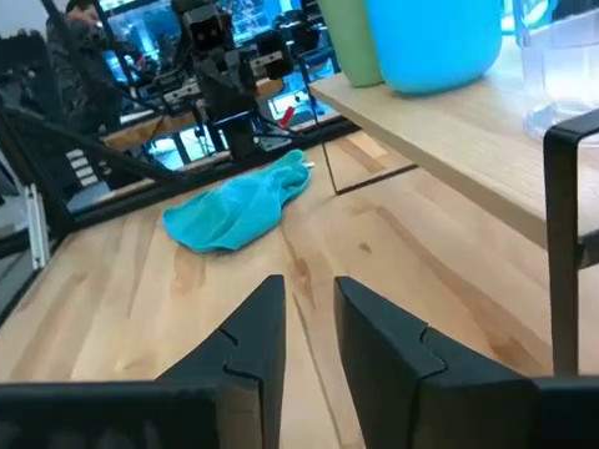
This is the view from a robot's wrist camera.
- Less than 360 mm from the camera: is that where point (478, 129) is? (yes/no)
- Yes
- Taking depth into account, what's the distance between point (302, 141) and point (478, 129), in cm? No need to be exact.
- Roughly 55 cm
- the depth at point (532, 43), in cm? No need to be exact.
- Roughly 17 cm
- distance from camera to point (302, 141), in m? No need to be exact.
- Roughly 0.74 m
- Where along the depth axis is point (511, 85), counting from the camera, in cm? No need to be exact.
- Roughly 26 cm
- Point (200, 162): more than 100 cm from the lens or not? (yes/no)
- No
